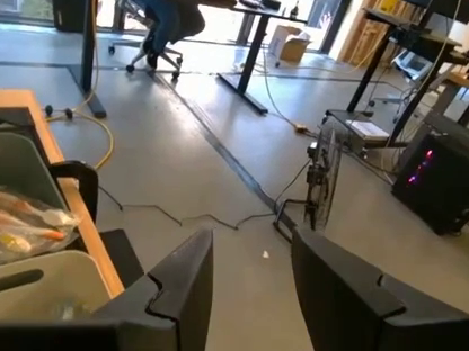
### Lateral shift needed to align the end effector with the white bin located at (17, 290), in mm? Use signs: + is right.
-193

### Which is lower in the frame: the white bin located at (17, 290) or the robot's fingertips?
the white bin located at (17, 290)

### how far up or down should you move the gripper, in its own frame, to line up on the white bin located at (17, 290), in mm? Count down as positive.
150

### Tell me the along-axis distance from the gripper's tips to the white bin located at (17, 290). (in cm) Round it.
17

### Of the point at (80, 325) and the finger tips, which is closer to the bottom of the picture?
the point at (80, 325)

